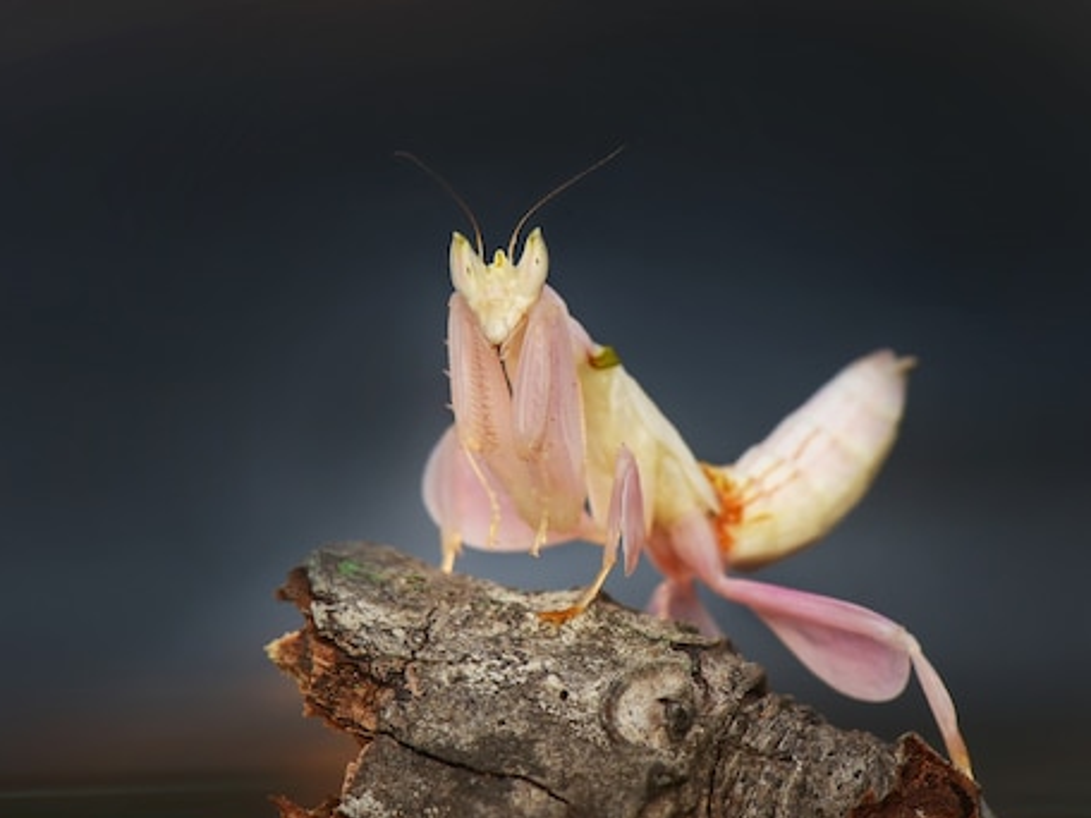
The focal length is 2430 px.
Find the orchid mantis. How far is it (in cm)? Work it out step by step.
Pixel: (651, 484)
Edge pixels: (450, 359), (967, 757)
Size in pixels = sqrt((967 - 450)^2 + (757 - 359)^2) = 652 px
Physical size ≈ 4.4 cm
Distance = focal length * physical size / size in pixels = 2430 * 4.4 / 652 = 16.4 cm
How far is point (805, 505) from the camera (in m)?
0.177
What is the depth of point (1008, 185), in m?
0.226
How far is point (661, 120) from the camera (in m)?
0.221
